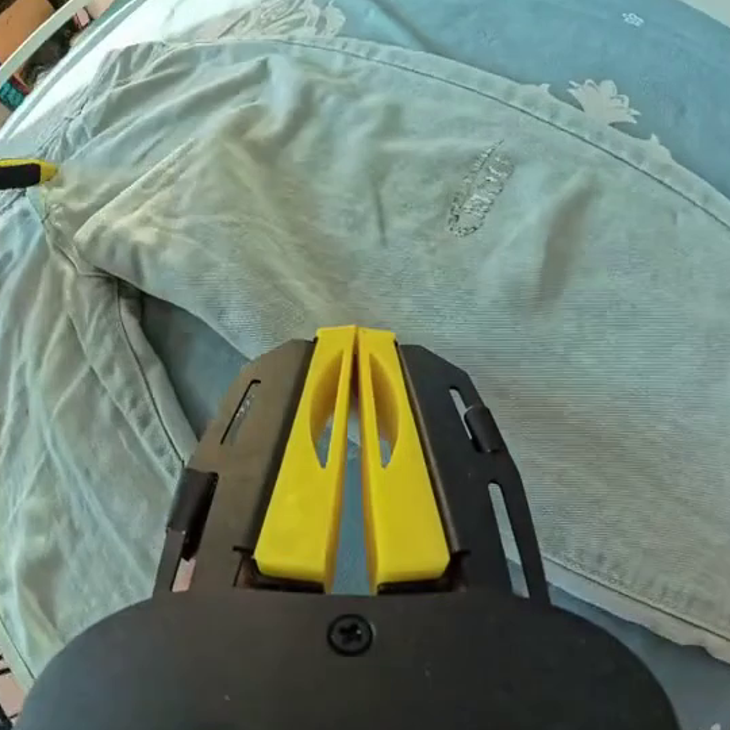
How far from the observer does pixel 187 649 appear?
0.140 ft

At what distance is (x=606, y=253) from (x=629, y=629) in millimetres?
247

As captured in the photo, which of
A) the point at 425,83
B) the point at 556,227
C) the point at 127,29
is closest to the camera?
the point at 556,227

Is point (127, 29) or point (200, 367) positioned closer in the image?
point (200, 367)

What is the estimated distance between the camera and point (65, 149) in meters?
0.421

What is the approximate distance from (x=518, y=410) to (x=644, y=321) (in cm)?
10.9

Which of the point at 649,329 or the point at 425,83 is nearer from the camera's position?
the point at 649,329

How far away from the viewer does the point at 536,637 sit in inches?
1.85

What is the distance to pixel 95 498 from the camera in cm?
24.5

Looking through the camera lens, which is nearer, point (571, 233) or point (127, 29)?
point (571, 233)

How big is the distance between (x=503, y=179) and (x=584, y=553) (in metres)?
0.262

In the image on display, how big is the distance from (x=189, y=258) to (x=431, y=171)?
20.0 centimetres

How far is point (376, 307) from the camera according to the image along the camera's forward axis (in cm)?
25.3

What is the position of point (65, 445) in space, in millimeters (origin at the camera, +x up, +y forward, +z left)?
(-72, 258, 251)

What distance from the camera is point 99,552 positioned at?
0.230 m

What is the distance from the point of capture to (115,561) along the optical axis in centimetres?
22.5

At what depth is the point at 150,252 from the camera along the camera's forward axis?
0.873ft

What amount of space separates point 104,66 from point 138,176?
1.338ft

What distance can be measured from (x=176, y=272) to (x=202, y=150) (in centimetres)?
17.2

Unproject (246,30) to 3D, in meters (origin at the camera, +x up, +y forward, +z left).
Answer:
(0.474, 0.396, 0.164)

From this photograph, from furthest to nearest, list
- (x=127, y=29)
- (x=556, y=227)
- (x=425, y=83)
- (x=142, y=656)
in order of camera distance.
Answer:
(x=127, y=29), (x=425, y=83), (x=556, y=227), (x=142, y=656)

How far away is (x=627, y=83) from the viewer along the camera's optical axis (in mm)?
254

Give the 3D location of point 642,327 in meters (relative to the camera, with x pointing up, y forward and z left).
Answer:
(0.022, 0.215, -0.185)
